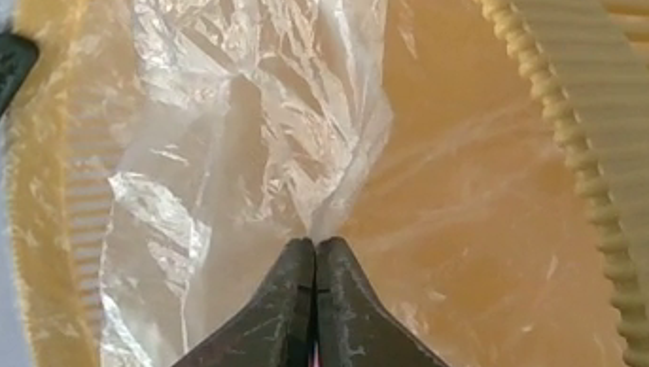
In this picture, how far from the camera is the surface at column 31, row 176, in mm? 299 mm
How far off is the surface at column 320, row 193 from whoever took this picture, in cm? 15.8 cm
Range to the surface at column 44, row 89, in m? 0.291 m
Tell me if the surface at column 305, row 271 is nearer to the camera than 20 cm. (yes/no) yes
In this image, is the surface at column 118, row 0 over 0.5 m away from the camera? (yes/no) no
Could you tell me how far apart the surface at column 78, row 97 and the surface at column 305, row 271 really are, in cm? 19.5 cm
